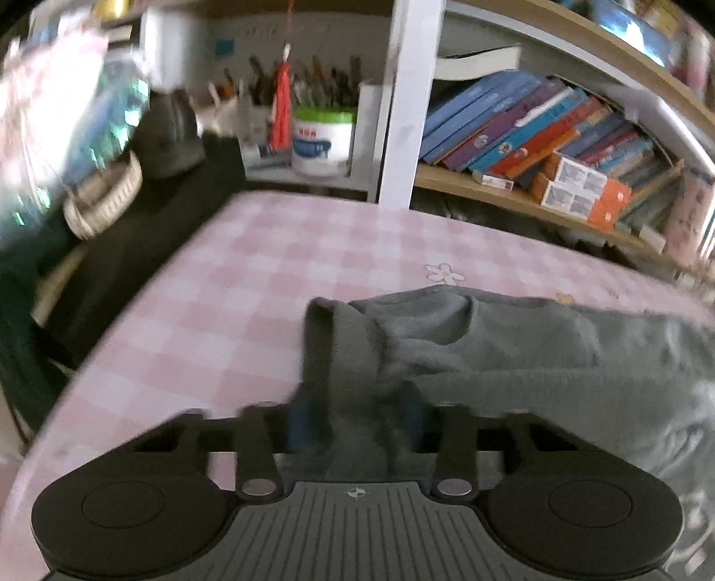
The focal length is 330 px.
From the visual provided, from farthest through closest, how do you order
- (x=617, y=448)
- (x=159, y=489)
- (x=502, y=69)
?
1. (x=502, y=69)
2. (x=617, y=448)
3. (x=159, y=489)

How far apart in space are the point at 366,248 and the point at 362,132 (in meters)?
0.207

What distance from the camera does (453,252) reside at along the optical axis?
0.334 metres

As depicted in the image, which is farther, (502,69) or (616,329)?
(502,69)

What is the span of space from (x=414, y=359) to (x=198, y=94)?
1.940ft

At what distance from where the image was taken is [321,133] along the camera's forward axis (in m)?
0.403

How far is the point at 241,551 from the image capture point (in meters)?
0.041

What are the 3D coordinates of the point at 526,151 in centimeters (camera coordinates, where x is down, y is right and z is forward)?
(-23.1, 24.6, 40.4)

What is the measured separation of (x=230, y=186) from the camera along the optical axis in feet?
1.256

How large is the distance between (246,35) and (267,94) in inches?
7.83

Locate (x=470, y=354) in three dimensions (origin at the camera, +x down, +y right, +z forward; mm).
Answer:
(28, 71, 201)

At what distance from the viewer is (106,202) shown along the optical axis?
0.757ft

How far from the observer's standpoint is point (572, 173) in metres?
0.363

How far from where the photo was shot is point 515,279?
0.311 meters

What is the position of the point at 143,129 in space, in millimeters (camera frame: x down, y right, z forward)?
(-179, -213, 246)

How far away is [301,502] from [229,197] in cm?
40.0

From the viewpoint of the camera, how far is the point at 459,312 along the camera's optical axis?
233 millimetres

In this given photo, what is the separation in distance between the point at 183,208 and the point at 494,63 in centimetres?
40.0

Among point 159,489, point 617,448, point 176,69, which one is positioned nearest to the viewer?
point 159,489

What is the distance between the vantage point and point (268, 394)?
0.181 metres

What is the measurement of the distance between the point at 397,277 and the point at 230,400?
0.172 metres

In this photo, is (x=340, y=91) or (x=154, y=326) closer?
(x=154, y=326)

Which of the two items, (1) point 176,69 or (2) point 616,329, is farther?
(1) point 176,69
